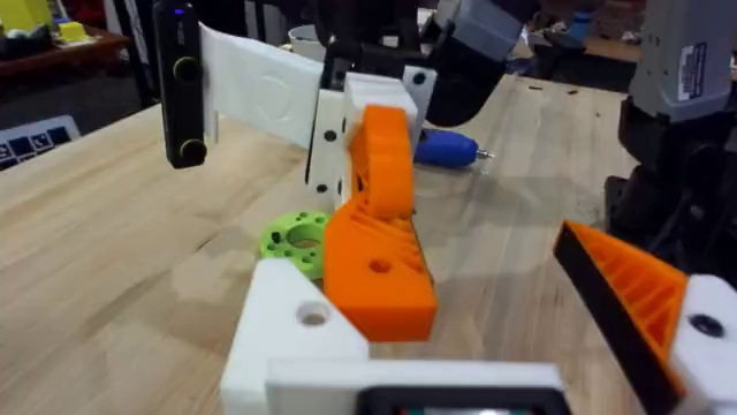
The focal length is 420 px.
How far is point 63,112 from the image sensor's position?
9.119ft

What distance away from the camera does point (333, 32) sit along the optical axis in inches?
13.05

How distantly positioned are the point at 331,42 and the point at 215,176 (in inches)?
13.08

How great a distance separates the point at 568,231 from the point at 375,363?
0.139m

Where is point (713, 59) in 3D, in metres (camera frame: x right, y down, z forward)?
(0.279, -0.122, 0.336)

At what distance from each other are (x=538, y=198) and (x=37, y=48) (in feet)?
4.884

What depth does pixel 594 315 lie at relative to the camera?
16.7 centimetres

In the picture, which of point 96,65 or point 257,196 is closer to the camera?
point 257,196

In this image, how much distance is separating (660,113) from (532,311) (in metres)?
0.209

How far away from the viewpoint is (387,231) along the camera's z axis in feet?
0.569

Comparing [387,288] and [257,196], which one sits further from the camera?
[257,196]

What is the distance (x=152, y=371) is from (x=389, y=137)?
0.257 meters

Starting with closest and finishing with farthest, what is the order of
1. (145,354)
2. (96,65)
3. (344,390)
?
(344,390) → (145,354) → (96,65)

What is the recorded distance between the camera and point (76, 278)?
0.382 m

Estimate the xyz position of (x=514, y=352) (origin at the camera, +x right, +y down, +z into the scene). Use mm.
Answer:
(119, 113, 337)

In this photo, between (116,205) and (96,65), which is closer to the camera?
(116,205)

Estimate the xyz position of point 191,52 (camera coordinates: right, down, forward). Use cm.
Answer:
(-12.4, -11.4, 29.9)

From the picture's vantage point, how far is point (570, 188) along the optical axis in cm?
53.9

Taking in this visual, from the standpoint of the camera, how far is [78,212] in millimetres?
461

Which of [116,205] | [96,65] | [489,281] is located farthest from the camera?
[96,65]

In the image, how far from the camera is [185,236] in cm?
43.6

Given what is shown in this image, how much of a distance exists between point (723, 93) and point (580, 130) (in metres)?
0.340

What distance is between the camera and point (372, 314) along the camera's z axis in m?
0.139
